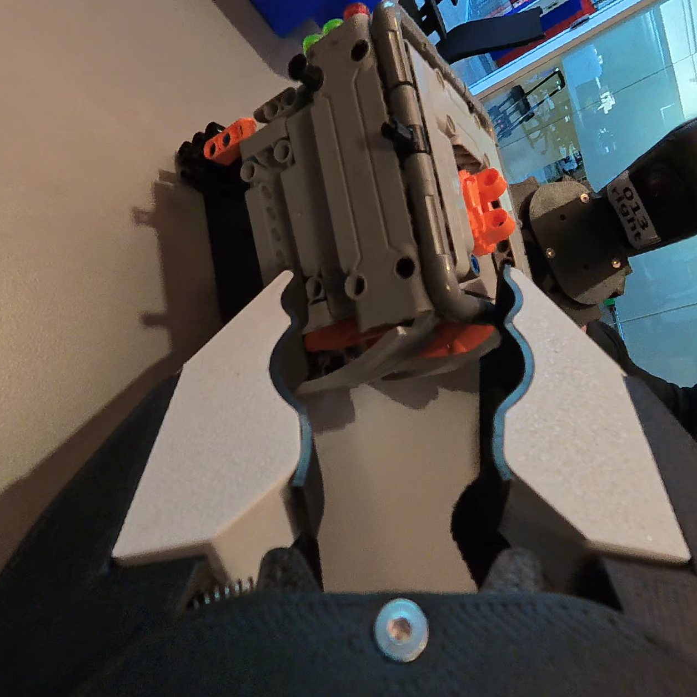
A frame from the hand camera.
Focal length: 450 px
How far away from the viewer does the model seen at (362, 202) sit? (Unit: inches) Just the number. 5
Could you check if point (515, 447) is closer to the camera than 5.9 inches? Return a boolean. True
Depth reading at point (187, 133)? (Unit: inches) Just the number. 8
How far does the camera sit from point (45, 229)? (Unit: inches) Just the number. 6
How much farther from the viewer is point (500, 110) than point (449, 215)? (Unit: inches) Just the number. 144
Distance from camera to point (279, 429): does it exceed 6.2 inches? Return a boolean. False
